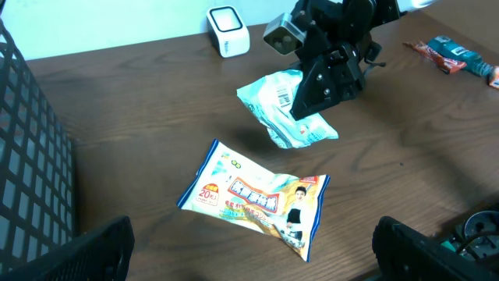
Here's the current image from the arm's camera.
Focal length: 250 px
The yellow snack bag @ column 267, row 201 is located 12.8 in from the end effector's fingertips.
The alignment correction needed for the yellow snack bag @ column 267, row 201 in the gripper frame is 1.0 in to the right and 7.8 in down.
